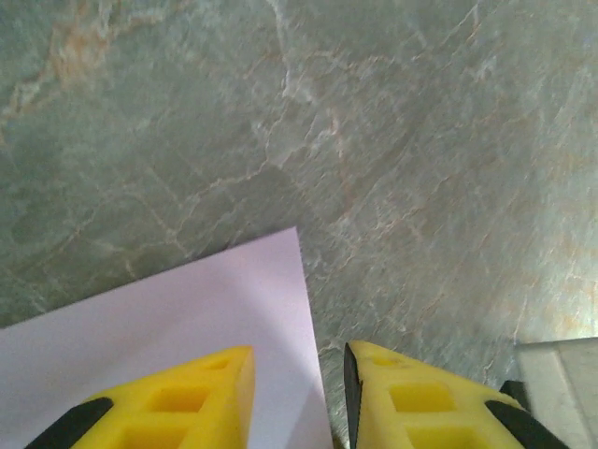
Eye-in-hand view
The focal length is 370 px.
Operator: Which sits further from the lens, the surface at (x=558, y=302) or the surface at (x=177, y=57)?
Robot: the surface at (x=558, y=302)
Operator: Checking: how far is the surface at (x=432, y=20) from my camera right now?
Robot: roughly 0.173 m
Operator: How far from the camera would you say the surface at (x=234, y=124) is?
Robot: roughly 0.114 m
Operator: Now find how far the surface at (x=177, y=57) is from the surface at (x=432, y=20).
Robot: roughly 0.131 m
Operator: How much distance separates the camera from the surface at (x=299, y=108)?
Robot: roughly 0.129 m
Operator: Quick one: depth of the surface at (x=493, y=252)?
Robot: roughly 0.238 m
